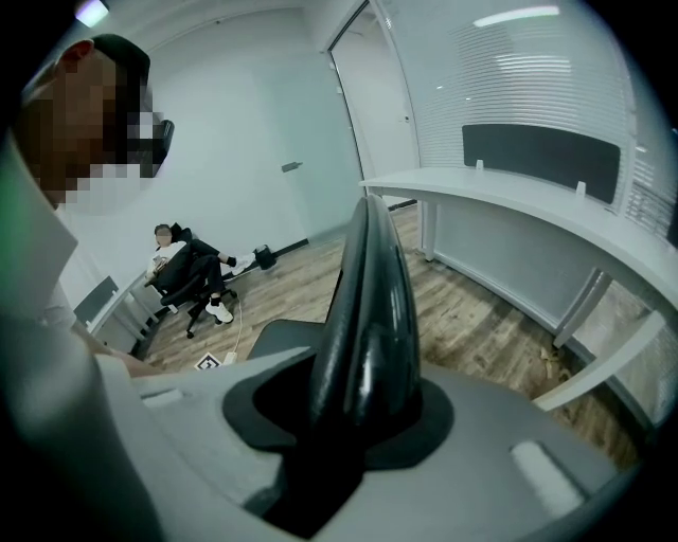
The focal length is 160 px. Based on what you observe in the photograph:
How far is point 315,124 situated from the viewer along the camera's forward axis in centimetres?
134.2

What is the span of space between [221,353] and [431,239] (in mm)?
1902

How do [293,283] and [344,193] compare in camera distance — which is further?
[344,193]

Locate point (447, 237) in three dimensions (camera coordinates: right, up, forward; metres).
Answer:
(0.836, 0.253, 1.090)

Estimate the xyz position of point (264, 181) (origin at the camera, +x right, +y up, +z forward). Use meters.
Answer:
(-0.839, 0.990, 1.552)

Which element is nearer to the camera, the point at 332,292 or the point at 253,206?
the point at 332,292

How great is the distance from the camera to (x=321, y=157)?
5.042ft

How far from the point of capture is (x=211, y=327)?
1.243m

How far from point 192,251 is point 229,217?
2.218 ft

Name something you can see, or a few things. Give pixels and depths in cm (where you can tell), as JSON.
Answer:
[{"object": "seated person", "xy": [191, 275], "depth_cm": 107.1}, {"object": "long white desk", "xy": [546, 202]}]

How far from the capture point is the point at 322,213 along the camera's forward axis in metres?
1.852

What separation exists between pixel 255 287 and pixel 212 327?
60.4 cm

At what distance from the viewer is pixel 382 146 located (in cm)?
191.3

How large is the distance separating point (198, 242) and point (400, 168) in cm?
277.4

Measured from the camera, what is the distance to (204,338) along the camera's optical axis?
114.4 centimetres

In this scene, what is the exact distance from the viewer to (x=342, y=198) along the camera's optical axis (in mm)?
1835

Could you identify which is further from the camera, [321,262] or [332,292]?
[321,262]

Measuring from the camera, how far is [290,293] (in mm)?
1398
